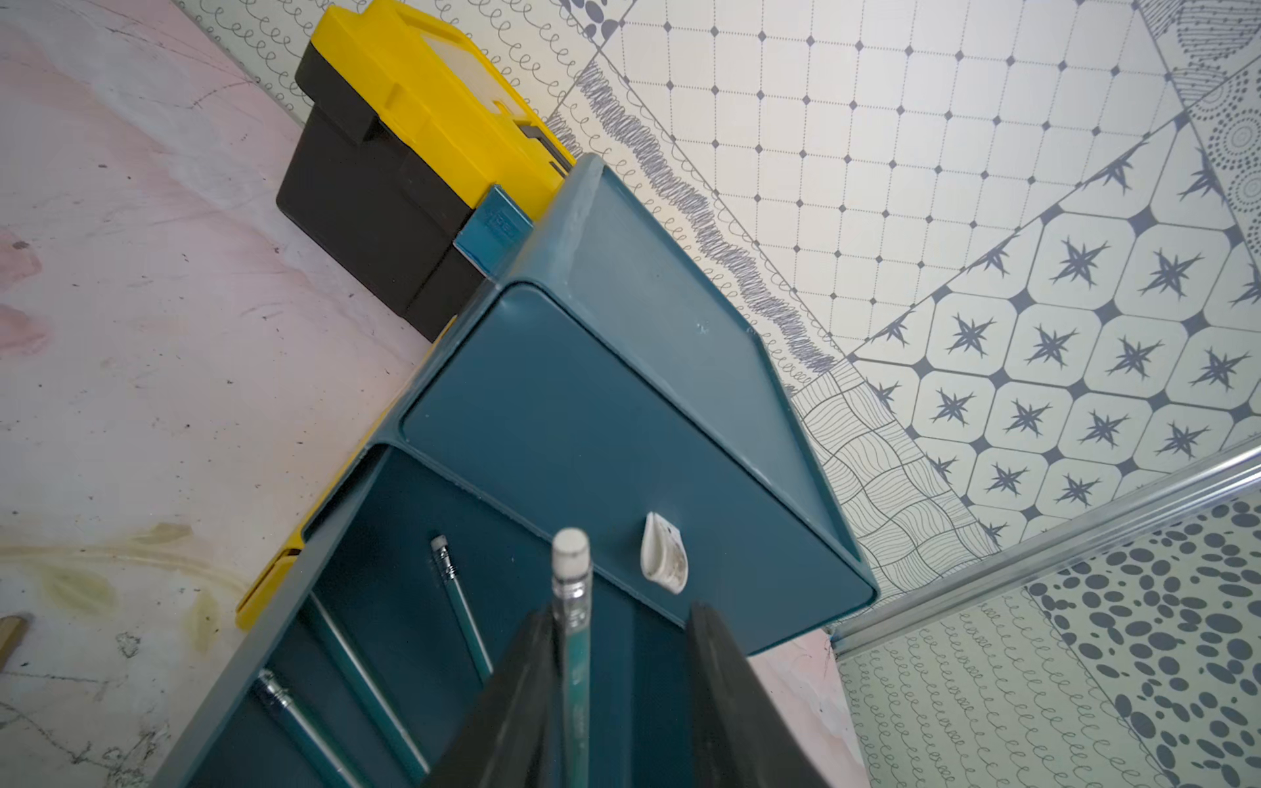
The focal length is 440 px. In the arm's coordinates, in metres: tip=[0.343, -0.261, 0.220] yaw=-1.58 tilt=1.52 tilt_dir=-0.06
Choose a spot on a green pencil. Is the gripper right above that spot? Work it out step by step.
Green pencil: at (573, 655)
Where the gripper would land: below the image
Offset right in the image ≈ -0.013 m
Offset up in the image ≈ -0.010 m (as if seen from straight overhead; perspective puts the point's pixel above the landing spot)
Image right, in the arm's axes = (cos(yaw), sin(yaw)) = (cos(-1.58), sin(-1.58)) = (-0.009, -1.000)
Image up, in the arm's axes = (-sin(yaw), cos(yaw)) = (1.000, -0.009)
Move = offset right × image right + offset up × image up = -0.013 × (-0.009, -1.000) + (-0.010) × (1.000, -0.009) = (-0.010, 0.013) m
Target = tip + move = (0.343, -0.261) + (-0.010, 0.013) = (0.333, -0.248) m
Length of the move = √((-0.010)² + 0.013²) = 0.016 m
Lined up (within 0.02 m)? 0.016 < 0.02, so yes
